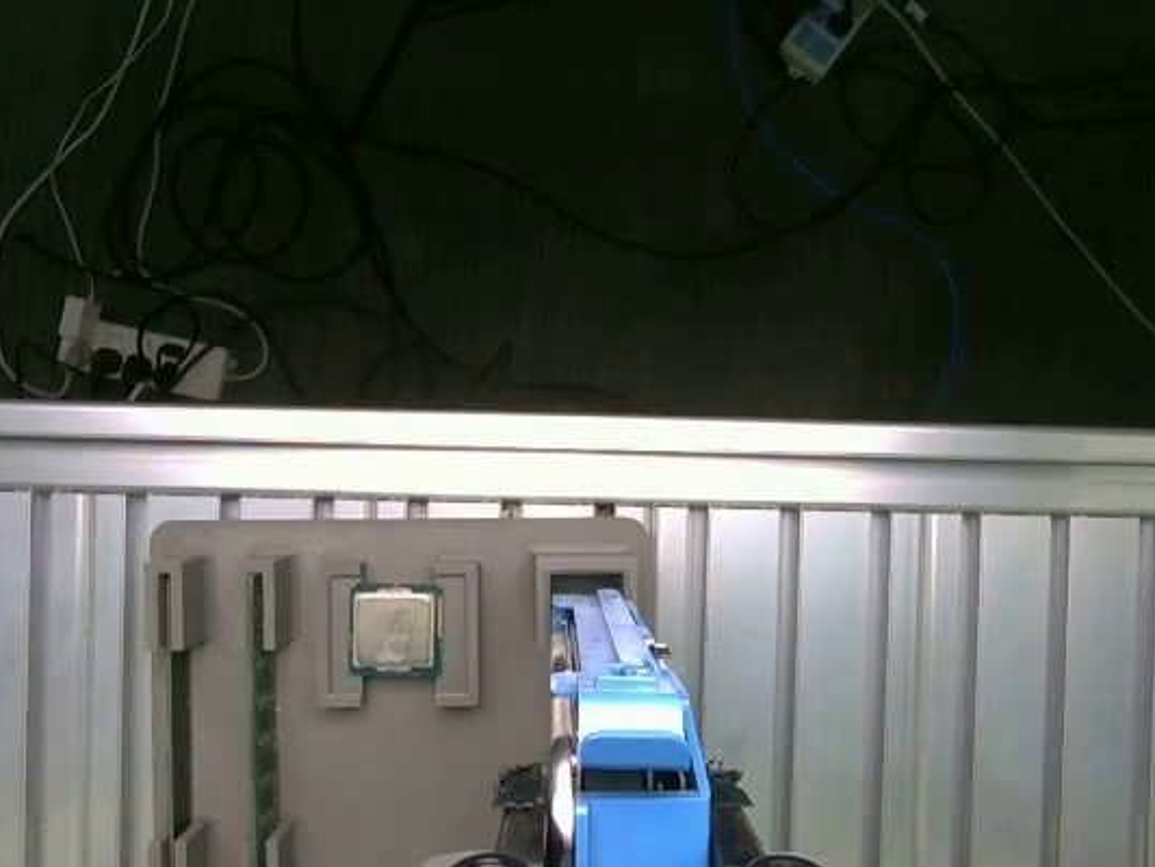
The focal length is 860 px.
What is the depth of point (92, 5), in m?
1.154
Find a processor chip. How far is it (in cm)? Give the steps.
Pixel: (391, 618)
Edge pixels: (394, 588), (394, 673)
Size in pixels = 673 - 588 = 85 px
Real size ~ 3.4 cm
Depth = focal length * real size / size in pixels = 860 * 3.4 / 85 = 34.4 cm
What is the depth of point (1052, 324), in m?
1.189
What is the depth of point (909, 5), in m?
1.167
